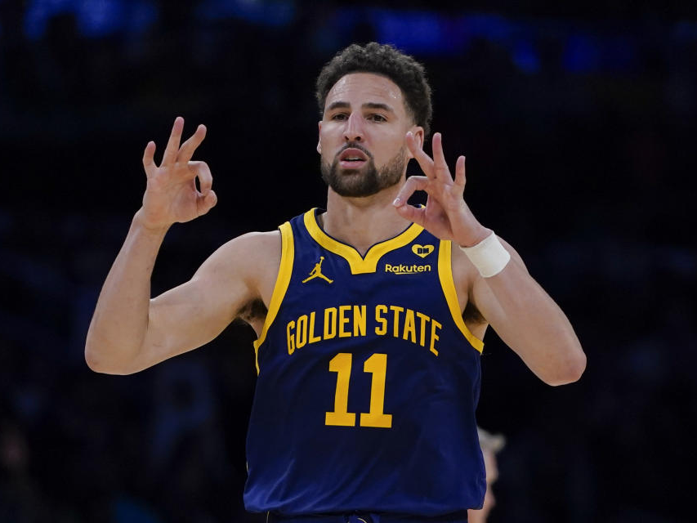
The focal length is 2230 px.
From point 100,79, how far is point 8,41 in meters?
0.87

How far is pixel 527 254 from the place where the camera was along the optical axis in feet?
63.7

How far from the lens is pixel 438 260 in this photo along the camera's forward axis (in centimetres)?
799

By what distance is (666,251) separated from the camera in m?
20.1

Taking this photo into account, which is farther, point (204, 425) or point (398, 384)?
point (204, 425)

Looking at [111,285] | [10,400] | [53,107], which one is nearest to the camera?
[111,285]

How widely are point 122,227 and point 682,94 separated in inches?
218

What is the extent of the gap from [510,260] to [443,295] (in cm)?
64

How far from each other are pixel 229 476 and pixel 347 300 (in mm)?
9572

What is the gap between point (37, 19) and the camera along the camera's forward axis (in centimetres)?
2042

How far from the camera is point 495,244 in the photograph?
23.4ft

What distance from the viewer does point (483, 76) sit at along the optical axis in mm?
20465

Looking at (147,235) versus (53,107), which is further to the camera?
(53,107)

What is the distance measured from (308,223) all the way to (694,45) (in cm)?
1370

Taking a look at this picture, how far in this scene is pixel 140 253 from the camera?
7217 mm

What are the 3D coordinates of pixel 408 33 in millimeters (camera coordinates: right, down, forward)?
(576, -2207, 21561)

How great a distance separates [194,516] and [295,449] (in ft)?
30.1

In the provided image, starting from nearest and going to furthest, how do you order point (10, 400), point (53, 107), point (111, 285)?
point (111, 285)
point (10, 400)
point (53, 107)

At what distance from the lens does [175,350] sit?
25.6 feet

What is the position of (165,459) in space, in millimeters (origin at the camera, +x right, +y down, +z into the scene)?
(-1395, 1510, 17004)

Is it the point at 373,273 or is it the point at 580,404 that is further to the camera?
the point at 580,404

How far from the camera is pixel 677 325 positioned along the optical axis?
1857 cm

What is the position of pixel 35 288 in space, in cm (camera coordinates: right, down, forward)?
(-262, 22, 1871)
